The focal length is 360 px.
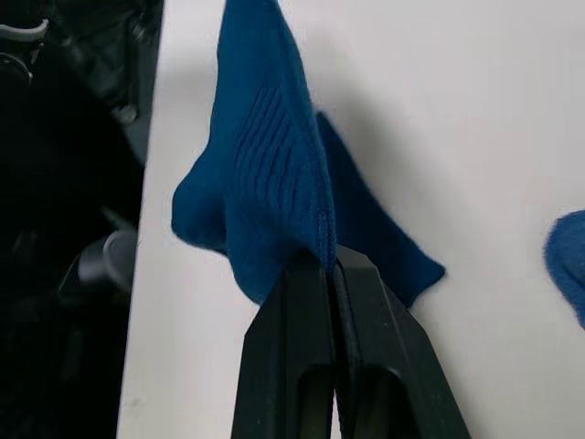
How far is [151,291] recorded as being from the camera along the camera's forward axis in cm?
23.2

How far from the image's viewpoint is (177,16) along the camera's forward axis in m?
0.425

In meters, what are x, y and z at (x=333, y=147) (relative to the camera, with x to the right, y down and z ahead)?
(0.028, -0.049, 0.244)

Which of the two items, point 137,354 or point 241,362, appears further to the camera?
point 137,354

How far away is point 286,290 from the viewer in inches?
2.73

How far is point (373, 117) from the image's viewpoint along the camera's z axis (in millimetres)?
252

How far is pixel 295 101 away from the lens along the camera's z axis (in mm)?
98

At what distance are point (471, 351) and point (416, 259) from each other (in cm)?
5.0

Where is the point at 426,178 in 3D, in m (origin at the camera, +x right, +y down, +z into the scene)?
(0.081, -0.025, 0.215)

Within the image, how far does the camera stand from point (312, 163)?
0.277ft

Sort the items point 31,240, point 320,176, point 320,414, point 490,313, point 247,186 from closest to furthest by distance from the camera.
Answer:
point 320,414 < point 320,176 < point 247,186 < point 490,313 < point 31,240

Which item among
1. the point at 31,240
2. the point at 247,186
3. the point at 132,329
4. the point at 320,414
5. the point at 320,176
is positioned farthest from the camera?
the point at 31,240

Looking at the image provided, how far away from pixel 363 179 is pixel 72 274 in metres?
0.342

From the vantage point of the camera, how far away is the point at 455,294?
0.178 meters

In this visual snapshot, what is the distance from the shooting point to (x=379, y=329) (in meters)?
0.062

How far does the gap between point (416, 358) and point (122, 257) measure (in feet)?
1.282

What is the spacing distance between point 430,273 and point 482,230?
3.8cm

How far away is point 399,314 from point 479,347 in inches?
4.94

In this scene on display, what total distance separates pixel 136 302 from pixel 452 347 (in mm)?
188

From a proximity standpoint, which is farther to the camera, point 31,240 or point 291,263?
point 31,240

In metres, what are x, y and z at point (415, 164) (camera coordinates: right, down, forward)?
(0.077, -0.035, 0.223)

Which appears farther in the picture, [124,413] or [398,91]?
[398,91]

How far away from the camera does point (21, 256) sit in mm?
490
